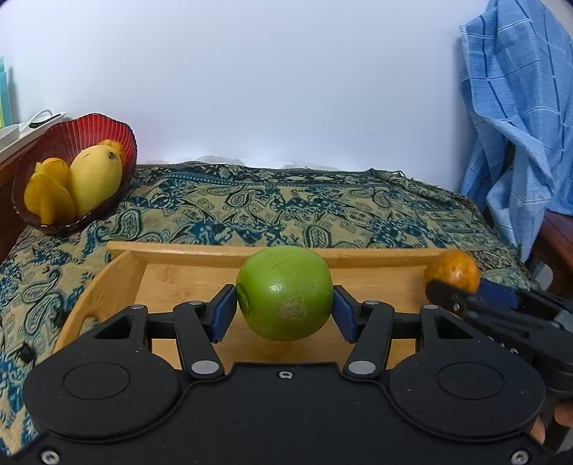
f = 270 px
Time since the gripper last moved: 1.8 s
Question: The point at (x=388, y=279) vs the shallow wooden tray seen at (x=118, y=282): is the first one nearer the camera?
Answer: No

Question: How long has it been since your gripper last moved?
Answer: It has been 1.8 s since my gripper last moved.

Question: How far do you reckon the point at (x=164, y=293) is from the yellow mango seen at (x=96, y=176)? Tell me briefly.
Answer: 0.183 metres

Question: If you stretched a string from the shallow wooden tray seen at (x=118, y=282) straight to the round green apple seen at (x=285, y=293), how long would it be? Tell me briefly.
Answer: Somewhere around 0.159 metres.

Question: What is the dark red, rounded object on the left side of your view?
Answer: It is a bowl or basket with yellow fruit in it.

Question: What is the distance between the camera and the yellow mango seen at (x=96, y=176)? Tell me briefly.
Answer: The depth is 0.266 metres.

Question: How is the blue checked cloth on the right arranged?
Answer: Hanging down in loose folds

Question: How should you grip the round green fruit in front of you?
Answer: Hold it with gentle, even pressure from both sides so it doesn't bruise or slip.

